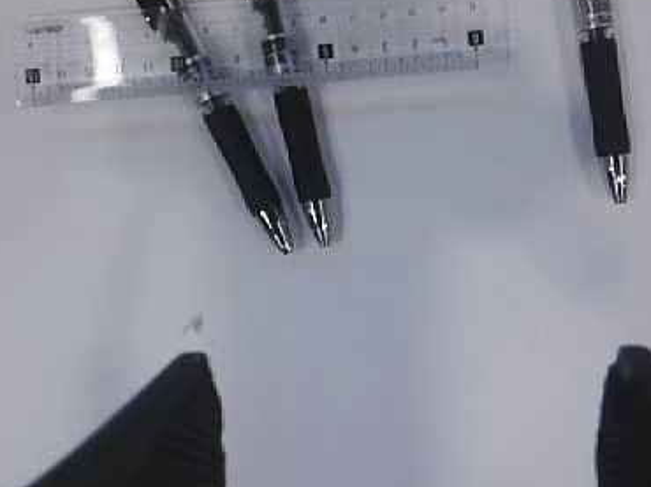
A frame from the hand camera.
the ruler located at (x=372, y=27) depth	287 mm
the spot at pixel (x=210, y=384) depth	113 mm
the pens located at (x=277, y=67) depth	290 mm
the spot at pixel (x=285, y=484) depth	303 mm
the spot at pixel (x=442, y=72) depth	290 mm
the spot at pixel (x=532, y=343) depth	287 mm
